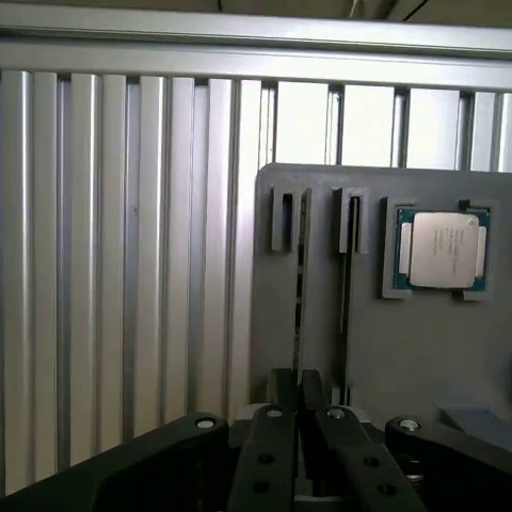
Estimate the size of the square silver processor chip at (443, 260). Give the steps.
Physical size: about 4.2 cm
Edges: (443, 212), (443, 287)
Apparent size = 287 - 212 = 75 px
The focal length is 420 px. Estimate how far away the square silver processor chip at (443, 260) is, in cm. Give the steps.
Depth = focal length * physical size / apparent size = 420 * 4.2 / 75 = 23.5 cm
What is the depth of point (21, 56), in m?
0.240
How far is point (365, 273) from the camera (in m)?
0.247
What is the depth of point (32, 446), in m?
0.255
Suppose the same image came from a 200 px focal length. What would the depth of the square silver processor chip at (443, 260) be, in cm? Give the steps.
Depth = focal length * physical size / apparent size = 200 * 4.2 / 75 = 11.2 cm
